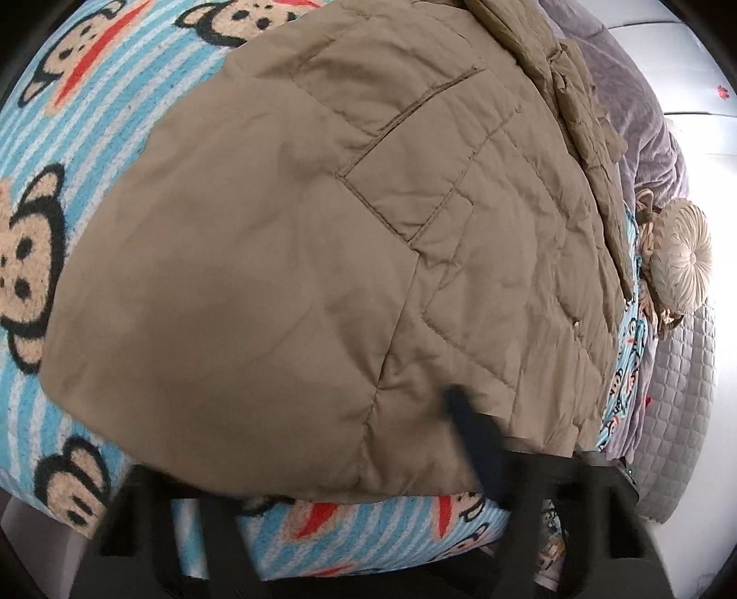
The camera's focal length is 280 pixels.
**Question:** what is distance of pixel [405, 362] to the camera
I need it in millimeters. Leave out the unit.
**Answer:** 100

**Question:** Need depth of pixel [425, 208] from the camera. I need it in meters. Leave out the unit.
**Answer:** 0.100

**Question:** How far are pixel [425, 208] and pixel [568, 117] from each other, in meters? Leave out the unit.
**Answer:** 0.239

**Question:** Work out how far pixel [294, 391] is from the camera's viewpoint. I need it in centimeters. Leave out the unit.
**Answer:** 8.1

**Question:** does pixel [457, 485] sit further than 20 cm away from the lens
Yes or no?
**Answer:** no

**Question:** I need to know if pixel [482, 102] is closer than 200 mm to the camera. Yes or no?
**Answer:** yes

